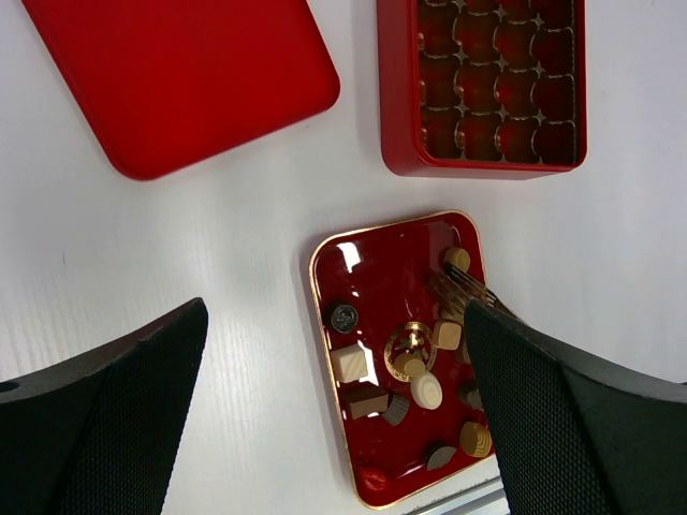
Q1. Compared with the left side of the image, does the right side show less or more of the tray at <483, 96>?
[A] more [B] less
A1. [A] more

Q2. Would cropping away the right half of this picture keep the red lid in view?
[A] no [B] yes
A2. [B] yes

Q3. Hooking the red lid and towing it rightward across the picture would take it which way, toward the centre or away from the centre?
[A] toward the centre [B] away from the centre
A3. [A] toward the centre

